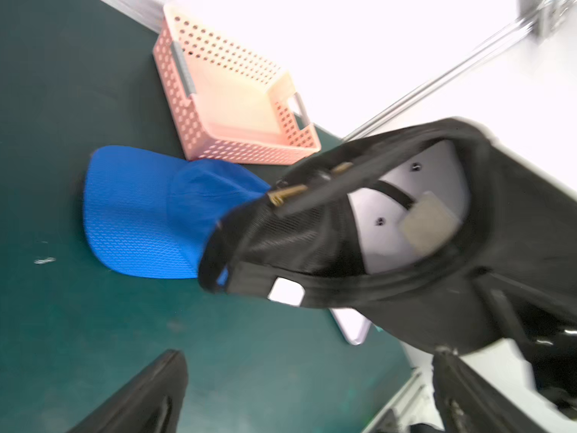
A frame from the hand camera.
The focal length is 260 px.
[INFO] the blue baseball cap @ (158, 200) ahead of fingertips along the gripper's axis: 228 mm
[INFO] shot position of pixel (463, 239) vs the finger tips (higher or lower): higher
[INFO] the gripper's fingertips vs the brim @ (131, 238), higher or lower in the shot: lower
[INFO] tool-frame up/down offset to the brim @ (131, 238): down by 57 mm
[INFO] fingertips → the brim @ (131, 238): 274 mm
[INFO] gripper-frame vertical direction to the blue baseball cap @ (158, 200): down
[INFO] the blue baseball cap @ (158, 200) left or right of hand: left
